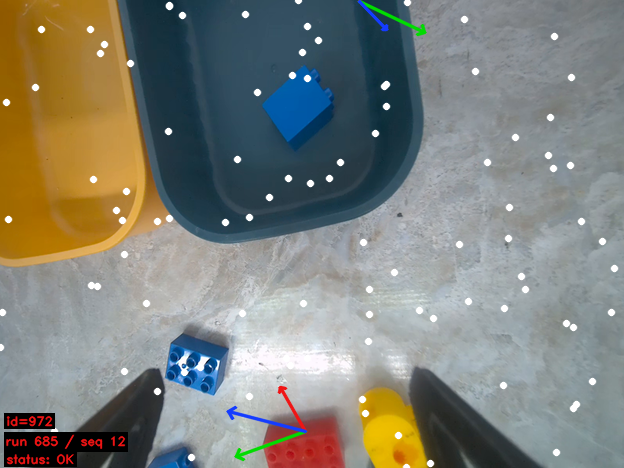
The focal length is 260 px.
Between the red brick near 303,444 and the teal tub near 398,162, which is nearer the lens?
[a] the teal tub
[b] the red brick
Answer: [a] the teal tub
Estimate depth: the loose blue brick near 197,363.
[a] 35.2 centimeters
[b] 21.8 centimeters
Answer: [b] 21.8 centimeters
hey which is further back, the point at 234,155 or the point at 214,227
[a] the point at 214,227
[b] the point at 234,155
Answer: [b] the point at 234,155
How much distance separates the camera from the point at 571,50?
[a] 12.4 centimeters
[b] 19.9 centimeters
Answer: [b] 19.9 centimeters
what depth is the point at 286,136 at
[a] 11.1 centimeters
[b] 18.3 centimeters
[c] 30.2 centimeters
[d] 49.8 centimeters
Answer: [b] 18.3 centimeters
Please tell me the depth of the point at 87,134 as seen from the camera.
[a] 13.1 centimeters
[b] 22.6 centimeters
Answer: [b] 22.6 centimeters
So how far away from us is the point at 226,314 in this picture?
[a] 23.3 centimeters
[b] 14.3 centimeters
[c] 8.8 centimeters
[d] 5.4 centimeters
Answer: [a] 23.3 centimeters
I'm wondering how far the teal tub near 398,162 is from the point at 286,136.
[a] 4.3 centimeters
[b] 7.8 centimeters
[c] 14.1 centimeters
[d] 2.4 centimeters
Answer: [b] 7.8 centimeters
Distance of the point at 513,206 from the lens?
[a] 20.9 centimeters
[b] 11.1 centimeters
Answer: [a] 20.9 centimeters
